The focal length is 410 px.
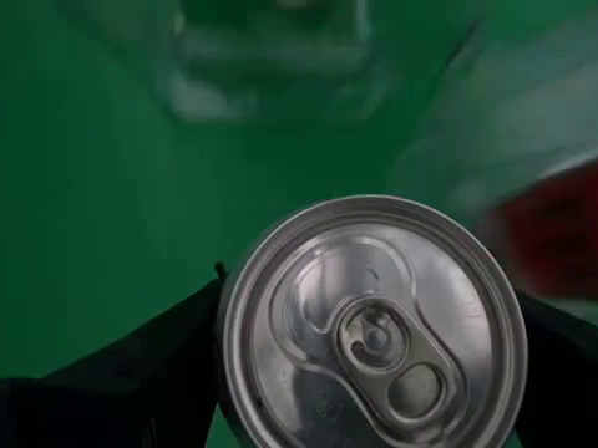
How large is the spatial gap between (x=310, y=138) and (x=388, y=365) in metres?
0.230

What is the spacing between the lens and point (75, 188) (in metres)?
0.269

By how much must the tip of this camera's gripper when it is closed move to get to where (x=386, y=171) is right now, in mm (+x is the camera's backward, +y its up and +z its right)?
(-179, 57, 49)

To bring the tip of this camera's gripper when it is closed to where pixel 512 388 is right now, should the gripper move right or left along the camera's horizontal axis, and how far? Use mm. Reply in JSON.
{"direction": "right", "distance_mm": 25}

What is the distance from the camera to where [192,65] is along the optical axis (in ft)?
0.944

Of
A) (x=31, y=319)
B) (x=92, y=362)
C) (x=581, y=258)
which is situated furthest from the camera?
(x=31, y=319)

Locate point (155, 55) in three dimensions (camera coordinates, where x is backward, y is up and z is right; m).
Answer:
(-0.287, 0.118, -0.101)

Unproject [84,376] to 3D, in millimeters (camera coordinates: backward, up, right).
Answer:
(-59, -22, -31)

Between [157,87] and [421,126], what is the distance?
190mm

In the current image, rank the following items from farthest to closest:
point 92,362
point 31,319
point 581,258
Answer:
point 31,319, point 581,258, point 92,362

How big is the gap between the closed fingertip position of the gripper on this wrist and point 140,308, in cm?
19.5

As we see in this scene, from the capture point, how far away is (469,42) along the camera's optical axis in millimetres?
307

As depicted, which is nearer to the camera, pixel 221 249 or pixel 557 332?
pixel 557 332

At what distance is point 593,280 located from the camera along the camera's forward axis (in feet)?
0.582

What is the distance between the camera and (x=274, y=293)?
0.263ft

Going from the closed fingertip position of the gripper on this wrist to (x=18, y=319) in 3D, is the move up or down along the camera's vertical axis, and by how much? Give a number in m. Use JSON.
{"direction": "down", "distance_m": 0.040}

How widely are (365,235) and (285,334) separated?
0.026 m

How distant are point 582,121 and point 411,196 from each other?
6.00 inches

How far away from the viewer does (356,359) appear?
74 mm

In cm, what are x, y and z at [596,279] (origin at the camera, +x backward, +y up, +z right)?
(-17.6, -2.5, 13.4)

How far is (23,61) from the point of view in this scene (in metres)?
0.278

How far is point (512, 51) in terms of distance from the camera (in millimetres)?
308

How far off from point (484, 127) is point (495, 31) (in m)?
0.080

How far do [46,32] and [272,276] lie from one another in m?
0.298

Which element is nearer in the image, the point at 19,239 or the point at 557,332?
the point at 557,332

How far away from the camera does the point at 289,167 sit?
28.3 cm

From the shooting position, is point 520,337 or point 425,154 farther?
point 425,154
